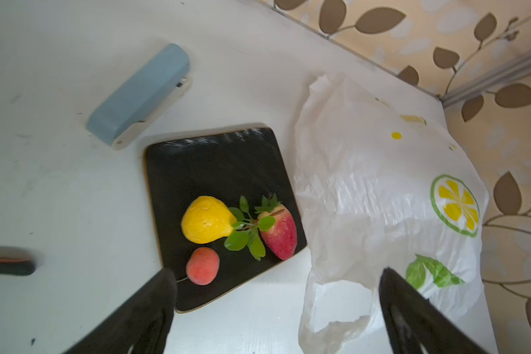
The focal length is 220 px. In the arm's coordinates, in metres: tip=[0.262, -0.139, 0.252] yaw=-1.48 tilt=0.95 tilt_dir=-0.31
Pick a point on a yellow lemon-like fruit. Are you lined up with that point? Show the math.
Yellow lemon-like fruit: at (206, 219)
Where the gripper would land if lowered vertically: (195, 263)
Error right in the image ≈ 0.004 m
Error up in the image ≈ 0.045 m
Image right, in the arm's axes = (cos(yaw), sin(yaw)) = (cos(-1.48), sin(-1.48)) = (0.091, -0.996)
Image up, in the arm's axes = (-sin(yaw), cos(yaw)) = (0.996, 0.091)
Move = error right × image right + error up × image up = 0.004 × (0.091, -0.996) + 0.045 × (0.996, 0.091) = (0.045, 0.000) m
New position = tip + move = (0.262, -0.139) + (0.045, 0.000) = (0.307, -0.139) m
Length of the move = √(0.045² + 0.000²) = 0.045 m
Lined up (within 0.02 m)? 0.045 ≥ 0.02, so no
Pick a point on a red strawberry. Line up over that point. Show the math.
Red strawberry: at (279, 233)
Where the gripper would land if lowered vertically: (195, 263)
Error right in the image ≈ 0.105 m
Error up in the image ≈ 0.034 m
Image right, in the arm's axes = (cos(yaw), sin(yaw)) = (cos(-1.48), sin(-1.48)) = (0.091, -0.996)
Image up, in the arm's axes = (-sin(yaw), cos(yaw)) = (0.996, 0.091)
Move = error right × image right + error up × image up = 0.105 × (0.091, -0.996) + 0.034 × (0.996, 0.091) = (0.043, -0.101) m
New position = tip + move = (0.262, -0.139) + (0.043, -0.101) = (0.305, -0.240) m
Length of the move = √(0.043² + (-0.101)²) = 0.110 m
Lined up before the move (within 0.02 m)? 0.110 ≥ 0.02, so no
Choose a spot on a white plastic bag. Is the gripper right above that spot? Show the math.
White plastic bag: at (373, 182)
Where the gripper would land if lowered vertically: (195, 263)
Error right in the image ≈ 0.209 m
Error up in the image ≈ 0.093 m
Image right, in the arm's axes = (cos(yaw), sin(yaw)) = (cos(-1.48), sin(-1.48)) = (0.091, -0.996)
Image up, in the arm's axes = (-sin(yaw), cos(yaw)) = (0.996, 0.091)
Move = error right × image right + error up × image up = 0.209 × (0.091, -0.996) + 0.093 × (0.996, 0.091) = (0.112, -0.200) m
New position = tip + move = (0.262, -0.139) + (0.112, -0.200) = (0.374, -0.339) m
Length of the move = √(0.112² + (-0.200)²) = 0.229 m
Lined up (within 0.02 m)? 0.229 ≥ 0.02, so no
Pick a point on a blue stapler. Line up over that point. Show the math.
Blue stapler: at (141, 93)
Where the gripper would land if lowered vertically: (195, 263)
Error right in the image ≈ -0.087 m
Error up in the image ≈ 0.183 m
Image right, in the arm's axes = (cos(yaw), sin(yaw)) = (cos(-1.48), sin(-1.48)) = (0.091, -0.996)
Image up, in the arm's axes = (-sin(yaw), cos(yaw)) = (0.996, 0.091)
Move = error right × image right + error up × image up = -0.087 × (0.091, -0.996) + 0.183 × (0.996, 0.091) = (0.174, 0.103) m
New position = tip + move = (0.262, -0.139) + (0.174, 0.103) = (0.436, -0.036) m
Length of the move = √(0.174² + 0.103²) = 0.202 m
Lined up before the move (within 0.02 m)? 0.202 ≥ 0.02, so no
